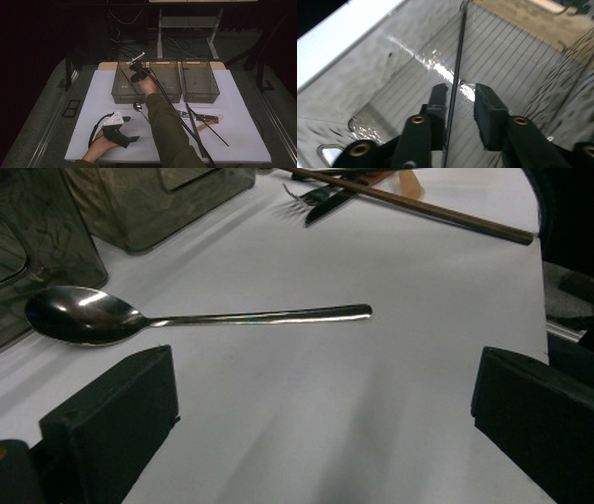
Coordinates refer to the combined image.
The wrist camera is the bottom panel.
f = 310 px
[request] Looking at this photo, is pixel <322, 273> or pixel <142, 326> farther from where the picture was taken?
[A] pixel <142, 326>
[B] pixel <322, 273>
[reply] [B]
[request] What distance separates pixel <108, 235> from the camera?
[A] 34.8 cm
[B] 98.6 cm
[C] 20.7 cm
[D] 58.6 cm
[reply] [C]
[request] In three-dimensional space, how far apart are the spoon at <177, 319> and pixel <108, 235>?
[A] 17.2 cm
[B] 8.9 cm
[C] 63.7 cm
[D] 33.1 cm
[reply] [B]
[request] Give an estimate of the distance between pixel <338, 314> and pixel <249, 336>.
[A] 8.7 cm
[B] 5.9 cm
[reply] [B]
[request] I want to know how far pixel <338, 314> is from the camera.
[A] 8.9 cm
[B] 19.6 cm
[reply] [B]
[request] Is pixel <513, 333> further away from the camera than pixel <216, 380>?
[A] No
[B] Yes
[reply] [B]
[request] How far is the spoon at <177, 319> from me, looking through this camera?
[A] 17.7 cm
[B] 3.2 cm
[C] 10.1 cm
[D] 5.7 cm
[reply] [A]
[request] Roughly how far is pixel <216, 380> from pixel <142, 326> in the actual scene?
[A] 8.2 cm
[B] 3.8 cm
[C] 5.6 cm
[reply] [C]
